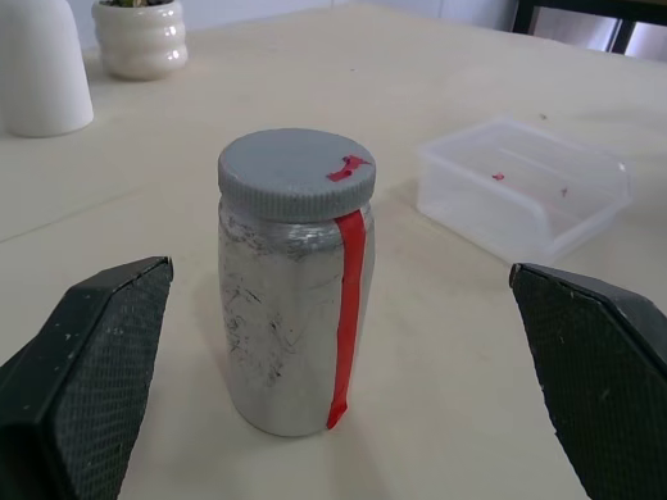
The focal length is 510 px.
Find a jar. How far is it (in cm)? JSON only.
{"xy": [294, 296], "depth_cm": 15.5}
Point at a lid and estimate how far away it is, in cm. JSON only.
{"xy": [296, 171], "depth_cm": 14.9}
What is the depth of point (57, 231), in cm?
31.6
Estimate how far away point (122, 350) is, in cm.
7.5
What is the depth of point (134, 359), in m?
0.080
